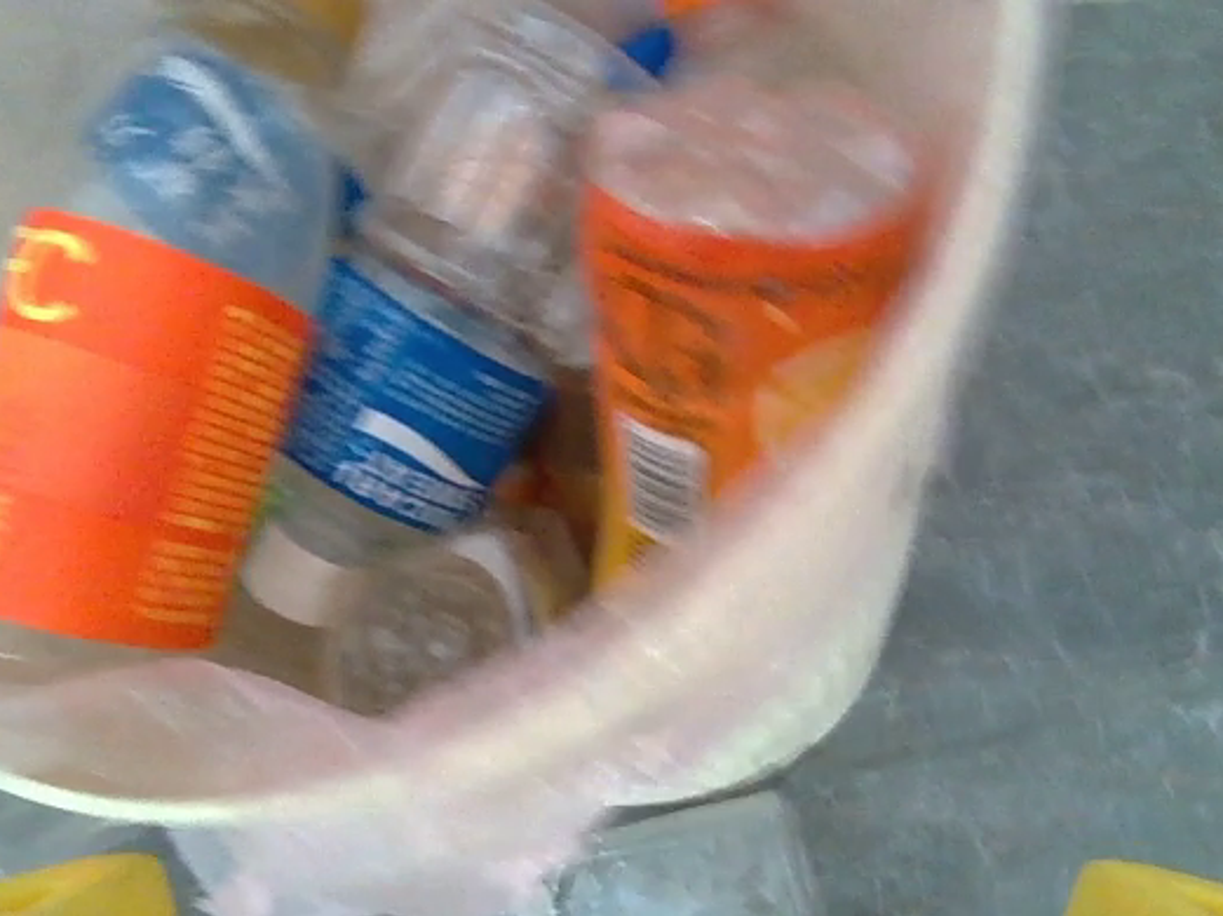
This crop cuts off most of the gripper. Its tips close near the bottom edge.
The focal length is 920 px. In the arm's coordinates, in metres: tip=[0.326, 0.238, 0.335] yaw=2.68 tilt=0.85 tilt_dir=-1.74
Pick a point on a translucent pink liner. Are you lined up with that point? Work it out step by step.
Translucent pink liner: pixel (562, 776)
Going straight down, the gripper lands at: (854, 893)
Error right in the image ≈ -0.021 m
Error up in the image ≈ 0.017 m
Image right, in the arm's axes = (cos(yaw), sin(yaw)) = (cos(2.68), sin(2.68)) = (-0.895, 0.445)
Image up, in the arm's axes = (-sin(yaw), cos(yaw)) = (-0.445, -0.895)
Move = error right · image right + error up · image up = -0.021 · (-0.895, 0.445) + 0.017 · (-0.445, -0.895) = (0.011, -0.025) m
Target = tip + move = (0.326, 0.238) + (0.011, -0.025) = (0.337, 0.213) m
Distance to move = √(0.011² + (-0.025)²) = 0.027 m
Lined up (within 0.02 m)? 0.027 ≥ 0.02, so no
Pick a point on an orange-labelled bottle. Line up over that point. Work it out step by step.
Orange-labelled bottle: pixel (102, 423)
Going straight down, the gripper lands at: (854, 893)
Error right in the image ≈ -0.109 m
Error up in the image ≈ 0.082 m
Image right, in the arm's axes = (cos(yaw), sin(yaw)) = (cos(2.68), sin(2.68)) = (-0.895, 0.445)
Image up, in the arm's axes = (-sin(yaw), cos(yaw)) = (-0.445, -0.895)
Move = error right · image right + error up · image up = -0.109 · (-0.895, 0.445) + 0.082 · (-0.445, -0.895) = (0.061, -0.122) m
Target = tip + move = (0.326, 0.238) + (0.061, -0.122) = (0.387, 0.116) m
Distance to move = √(0.061² + (-0.122)²) = 0.136 m
Already lined up (within 0.02 m)? 0.136 ≥ 0.02, so no
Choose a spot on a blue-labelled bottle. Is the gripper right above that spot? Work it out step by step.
Blue-labelled bottle: pixel (411, 398)
Going straight down, the gripper lands at: (854, 893)
Error right in the image ≈ -0.073 m
Error up in the image ≈ 0.108 m
Image right, in the arm's axes = (cos(yaw), sin(yaw)) = (cos(2.68), sin(2.68)) = (-0.895, 0.445)
Image up, in the arm's axes = (-sin(yaw), cos(yaw)) = (-0.445, -0.895)
Move = error right · image right + error up · image up = -0.073 · (-0.895, 0.445) + 0.108 · (-0.445, -0.895) = (0.017, -0.129) m
Target = tip + move = (0.326, 0.238) + (0.017, -0.129) = (0.343, 0.109) m
Distance to move = √(0.017² + (-0.129)²) = 0.130 m
Lined up (within 0.02 m)? 0.130 ≥ 0.02, so no
